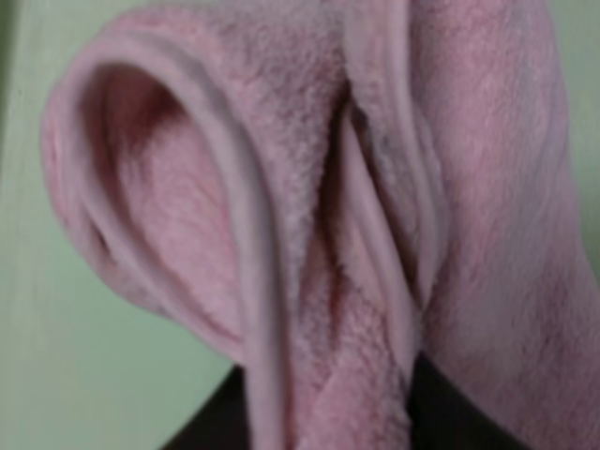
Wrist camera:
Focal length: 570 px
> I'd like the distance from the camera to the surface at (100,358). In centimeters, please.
Roughly 22.0cm
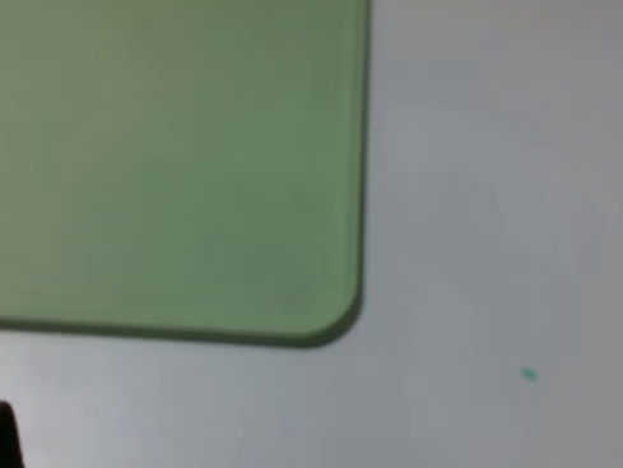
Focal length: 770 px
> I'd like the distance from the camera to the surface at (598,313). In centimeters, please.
Roughly 43.1cm
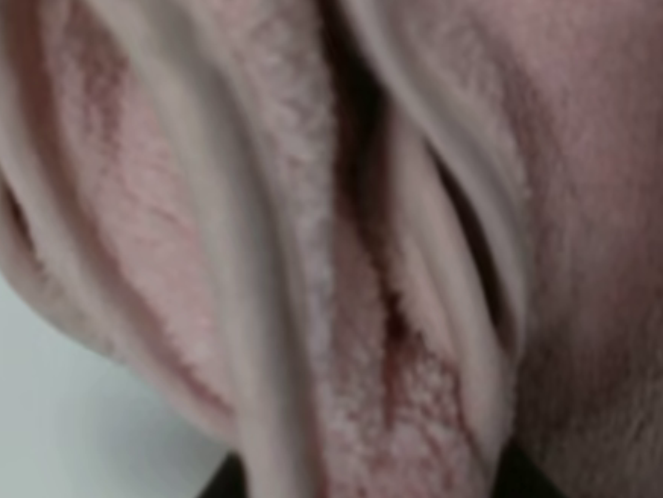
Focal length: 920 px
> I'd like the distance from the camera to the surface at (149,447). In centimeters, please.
Roughly 16.3cm
